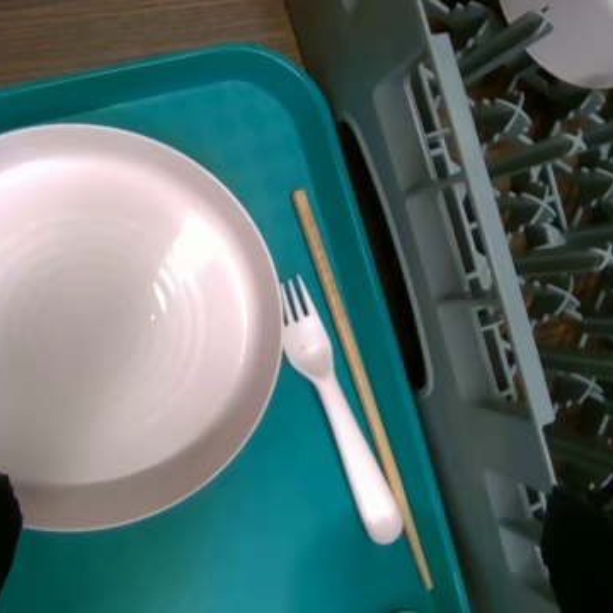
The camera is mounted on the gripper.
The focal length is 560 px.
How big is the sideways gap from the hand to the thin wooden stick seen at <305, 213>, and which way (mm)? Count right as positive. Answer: 13
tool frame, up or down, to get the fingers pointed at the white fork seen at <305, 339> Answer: down
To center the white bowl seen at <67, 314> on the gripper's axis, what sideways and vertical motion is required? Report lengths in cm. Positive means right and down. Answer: (-10, 5)
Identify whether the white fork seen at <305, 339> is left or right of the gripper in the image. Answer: right
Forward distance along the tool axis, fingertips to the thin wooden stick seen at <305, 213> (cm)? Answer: 21
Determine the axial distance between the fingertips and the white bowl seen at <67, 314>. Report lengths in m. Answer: 0.17
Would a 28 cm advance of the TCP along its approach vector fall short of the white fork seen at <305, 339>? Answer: No.
